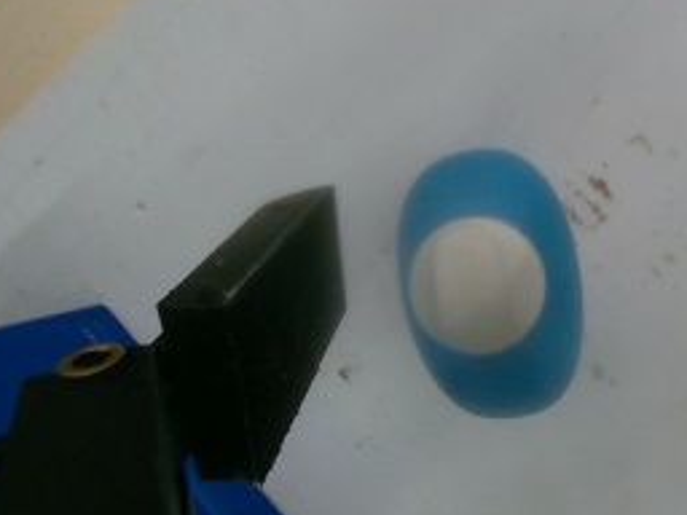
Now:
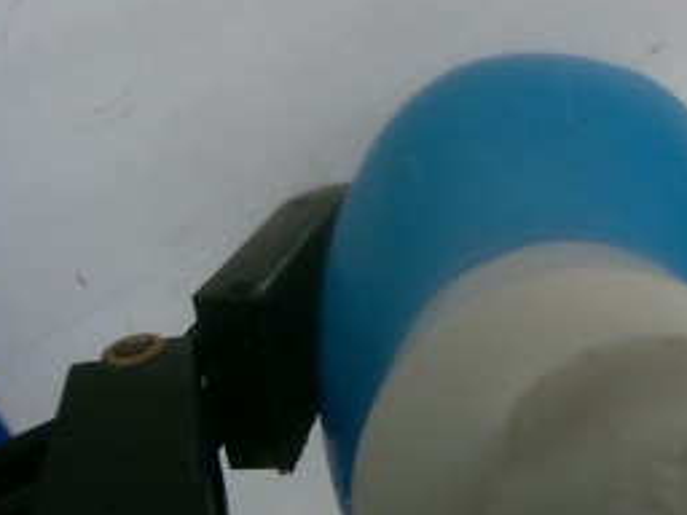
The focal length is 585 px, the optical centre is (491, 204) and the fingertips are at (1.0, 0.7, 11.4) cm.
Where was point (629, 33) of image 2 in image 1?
[574, 96]
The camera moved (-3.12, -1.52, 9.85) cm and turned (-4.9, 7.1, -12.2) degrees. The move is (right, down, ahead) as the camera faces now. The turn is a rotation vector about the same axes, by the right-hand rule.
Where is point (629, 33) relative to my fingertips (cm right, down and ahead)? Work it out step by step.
Same point in image 1: (574, 96)
Lens distortion: small
With the camera's turn undone = (574, 96) rotated by (4.9, -7.1, 12.2) degrees = (529, 58)
Shift in x = 529 - 629 = -100 px
Pixels from centre = 529 - 491 = 38 px
Depth = (focal length × move right - pixels from centre × move ahead) / shift = (585 × (-3.12) - 38 × 9.85) / (-100) = (-1825.2 - 374.3) / (-100) = -2199.5 / (-100) = 22.0 cm
Right of the camera = (x - centre x) × depth / focal length = (629 - 491) × 22.0 / 585 = 5.2 cm
Down from the camera = (y - centre y) × depth / focal length = (33 - 204) × 22.0 / 585 = -6.4 cm
From the fingertips = (right, down, depth) - fingertips = (5.2, -6.4, 22.0) - (1.0, 0.7, 11.4) = (4.2, -7.1, 10.6) cm
If I closed now, would that point be between the fingertips? no
